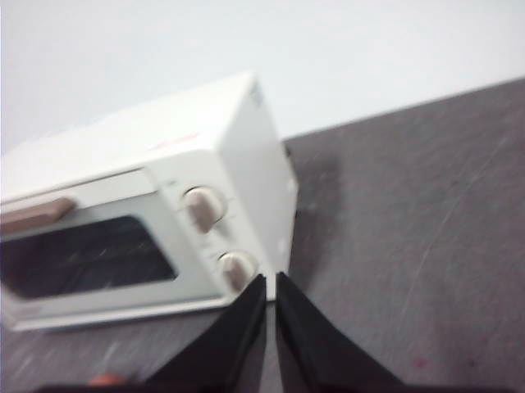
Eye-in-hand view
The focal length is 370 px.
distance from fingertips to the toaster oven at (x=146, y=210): 230 mm.
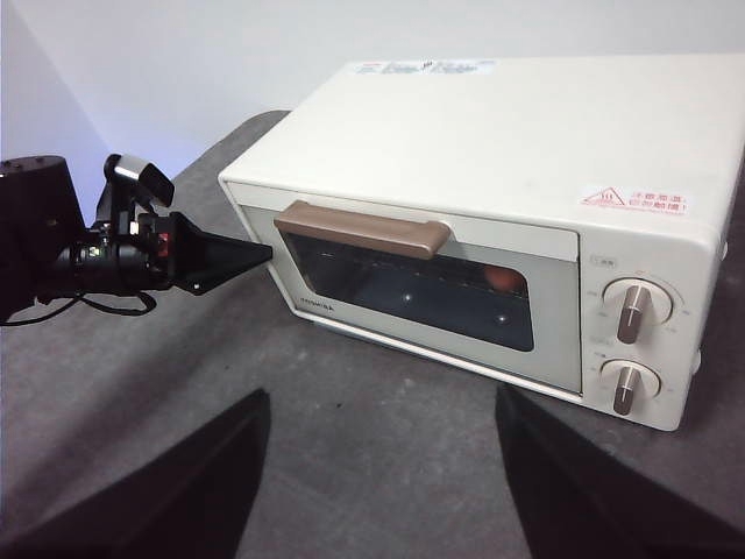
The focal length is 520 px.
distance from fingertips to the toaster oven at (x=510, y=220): 208 mm.
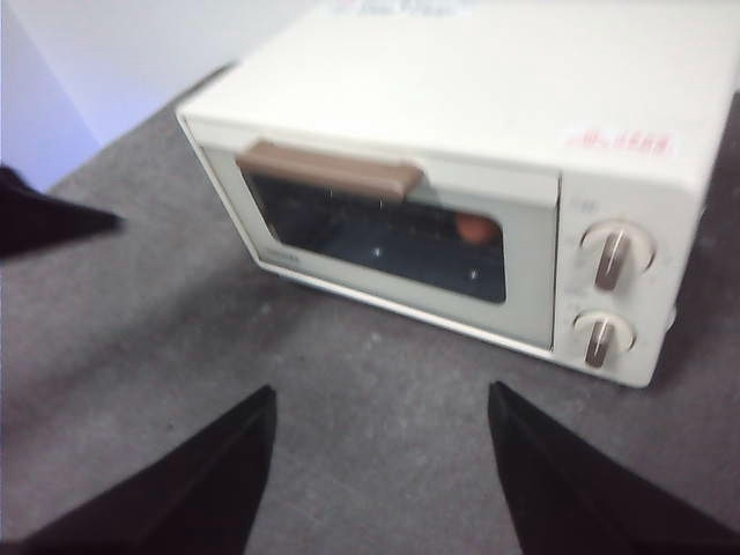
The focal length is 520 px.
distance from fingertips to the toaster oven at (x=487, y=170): 197 mm.
